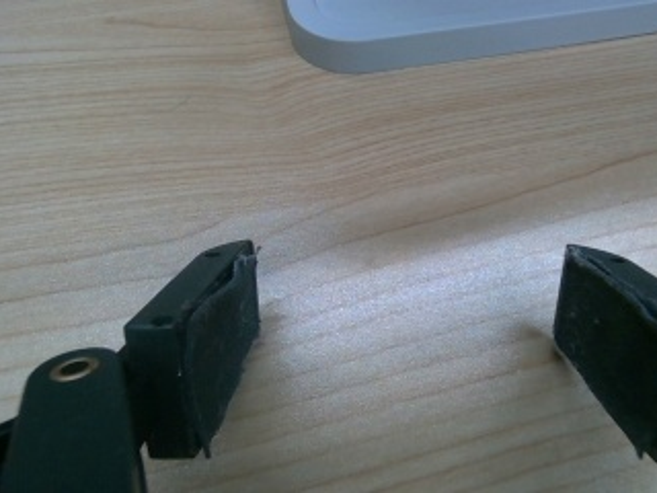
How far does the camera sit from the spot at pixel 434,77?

6 in

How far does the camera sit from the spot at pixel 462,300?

4 in

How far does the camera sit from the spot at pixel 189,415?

3 in

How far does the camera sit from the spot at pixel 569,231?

5 in

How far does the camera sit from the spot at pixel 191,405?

3 in

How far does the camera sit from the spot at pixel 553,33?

6 in

